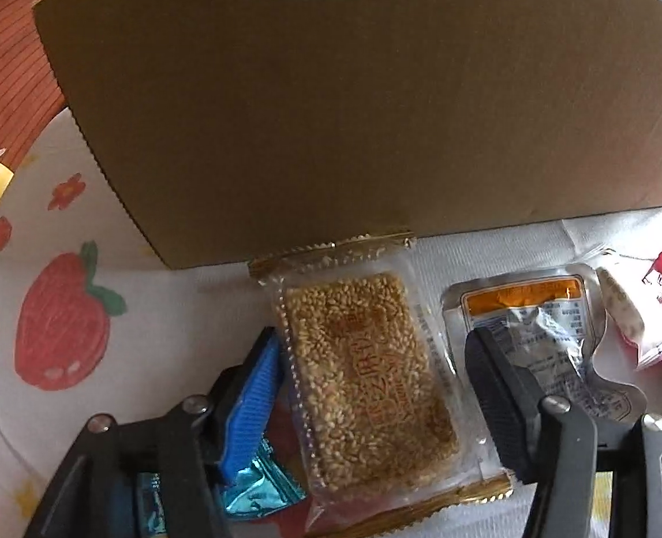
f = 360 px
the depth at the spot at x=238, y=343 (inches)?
5 in.
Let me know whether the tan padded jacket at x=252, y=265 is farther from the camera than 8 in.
No tan padded jacket in view, so I can't say.
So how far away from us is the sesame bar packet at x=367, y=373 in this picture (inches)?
4 in.
